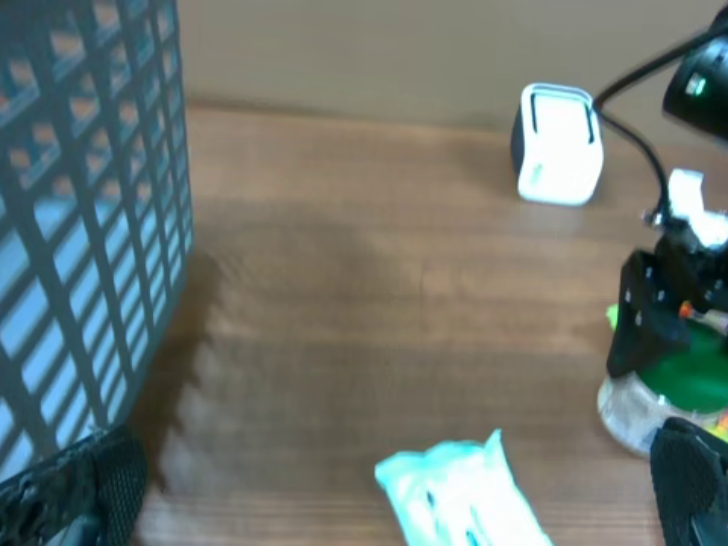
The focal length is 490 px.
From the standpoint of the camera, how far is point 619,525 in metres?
0.297

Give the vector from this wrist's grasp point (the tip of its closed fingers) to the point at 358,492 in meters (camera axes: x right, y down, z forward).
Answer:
(-0.009, 0.103, 0.212)

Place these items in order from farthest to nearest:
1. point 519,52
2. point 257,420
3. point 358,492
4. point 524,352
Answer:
point 519,52
point 524,352
point 257,420
point 358,492

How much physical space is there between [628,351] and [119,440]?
29.7 centimetres

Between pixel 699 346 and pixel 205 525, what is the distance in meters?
0.306

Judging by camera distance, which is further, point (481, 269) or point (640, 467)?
point (481, 269)

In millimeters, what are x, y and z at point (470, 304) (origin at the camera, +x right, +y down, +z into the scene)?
(95, 27, 430)

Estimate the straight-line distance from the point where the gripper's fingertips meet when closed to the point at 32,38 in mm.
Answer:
172

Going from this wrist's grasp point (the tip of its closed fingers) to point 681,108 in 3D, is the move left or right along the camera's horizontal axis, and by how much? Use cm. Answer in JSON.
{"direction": "right", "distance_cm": 16.2}

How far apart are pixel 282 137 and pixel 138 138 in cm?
36.7

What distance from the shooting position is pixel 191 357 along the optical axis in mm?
373

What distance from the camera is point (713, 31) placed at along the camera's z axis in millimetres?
224

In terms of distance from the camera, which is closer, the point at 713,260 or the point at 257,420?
the point at 713,260

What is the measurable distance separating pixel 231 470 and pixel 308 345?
0.108 metres

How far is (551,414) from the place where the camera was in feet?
1.158

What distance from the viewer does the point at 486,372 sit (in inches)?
14.86

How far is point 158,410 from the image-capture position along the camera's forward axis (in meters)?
0.340

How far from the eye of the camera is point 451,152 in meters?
0.619

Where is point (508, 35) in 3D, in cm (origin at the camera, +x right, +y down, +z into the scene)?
(17.7, -29.0, 58.6)

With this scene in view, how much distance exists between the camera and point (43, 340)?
7.65 inches

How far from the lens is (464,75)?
62.2 cm

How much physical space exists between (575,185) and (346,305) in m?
0.305

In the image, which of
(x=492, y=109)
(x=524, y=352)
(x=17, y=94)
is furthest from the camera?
(x=492, y=109)

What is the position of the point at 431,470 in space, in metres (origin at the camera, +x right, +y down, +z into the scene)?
(0.041, 0.119, 0.292)

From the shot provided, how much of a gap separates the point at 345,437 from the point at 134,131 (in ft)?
0.730

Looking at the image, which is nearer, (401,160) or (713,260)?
(713,260)

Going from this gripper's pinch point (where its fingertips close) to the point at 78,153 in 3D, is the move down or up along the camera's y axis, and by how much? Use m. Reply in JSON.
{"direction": "up", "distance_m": 0.081}
